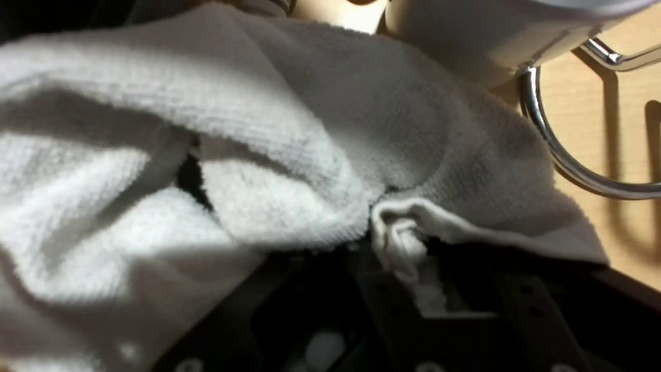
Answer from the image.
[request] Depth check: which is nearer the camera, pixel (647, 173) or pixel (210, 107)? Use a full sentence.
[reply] In the comparison between pixel (647, 173) and pixel (210, 107), the closer to the camera is pixel (210, 107).
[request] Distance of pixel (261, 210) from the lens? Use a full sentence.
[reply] Looking through the camera, pixel (261, 210) is about 10.8 cm away.
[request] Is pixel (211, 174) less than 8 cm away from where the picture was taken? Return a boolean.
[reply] false
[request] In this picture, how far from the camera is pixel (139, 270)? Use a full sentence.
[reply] Measured from the camera, pixel (139, 270) is 11.4 cm away.
